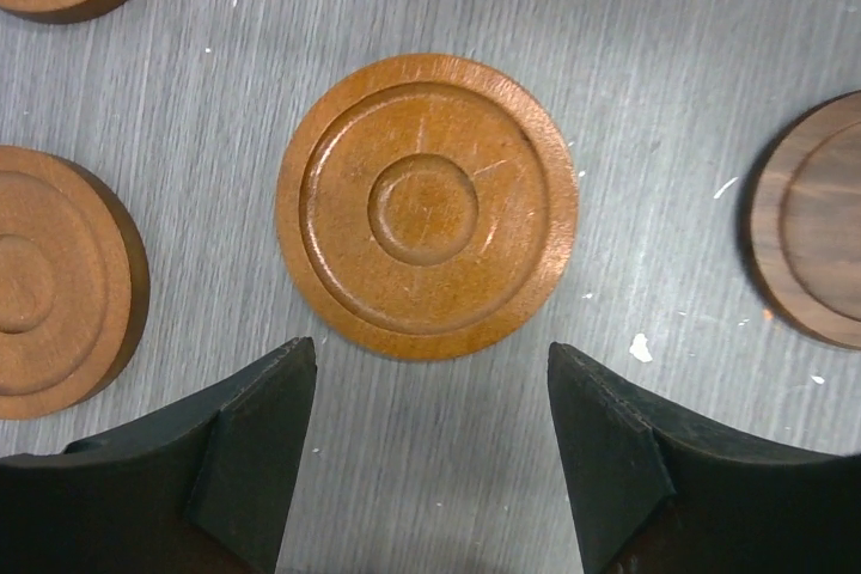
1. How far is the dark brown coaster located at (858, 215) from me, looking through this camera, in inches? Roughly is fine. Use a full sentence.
From the lens, the dark brown coaster located at (858, 215) is about 7 in away.
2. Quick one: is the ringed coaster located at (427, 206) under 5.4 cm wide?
no
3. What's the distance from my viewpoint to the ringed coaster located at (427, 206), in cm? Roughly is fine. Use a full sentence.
The ringed coaster located at (427, 206) lies at roughly 19 cm from the camera.
